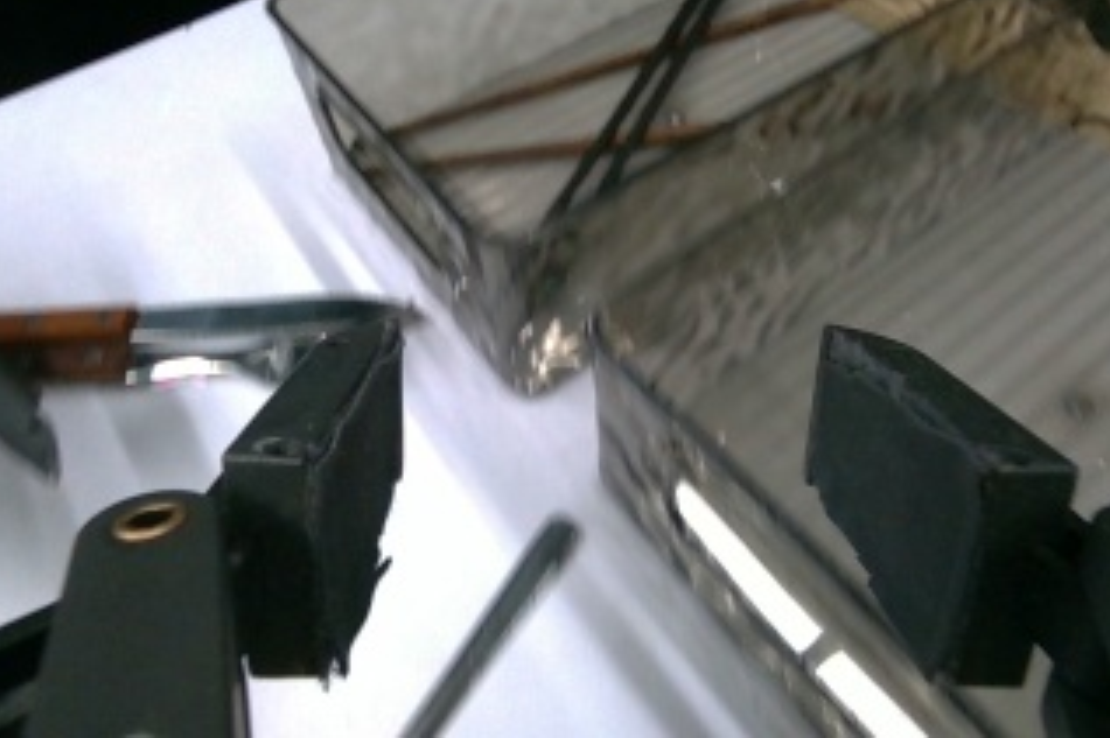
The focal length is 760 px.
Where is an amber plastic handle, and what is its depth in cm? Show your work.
Position in the image: (64, 344)
Edge pixels: (50, 313), (50, 379)
Span in the image = 379 - 313 = 66 px
Actual span ~ 2.4 cm
Depth = focal length * actual span / span in the image = 760 * 2.4 / 66 = 27.6 cm
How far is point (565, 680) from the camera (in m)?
0.197
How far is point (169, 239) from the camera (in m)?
0.308
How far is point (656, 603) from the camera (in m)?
0.206
